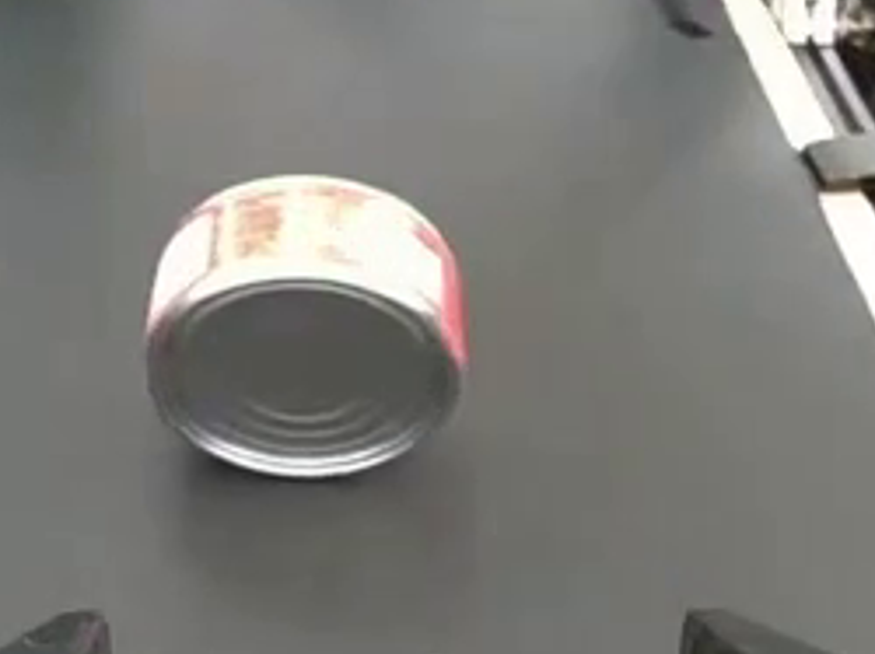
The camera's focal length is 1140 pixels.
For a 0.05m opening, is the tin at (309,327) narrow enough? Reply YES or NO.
NO
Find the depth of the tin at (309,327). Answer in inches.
11.2in
